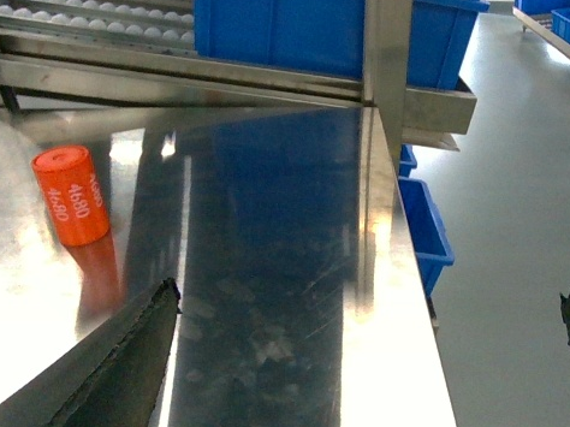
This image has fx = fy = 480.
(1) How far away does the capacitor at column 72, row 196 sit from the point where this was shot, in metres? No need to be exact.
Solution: 0.42
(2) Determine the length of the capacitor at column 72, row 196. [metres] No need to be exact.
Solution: 0.09
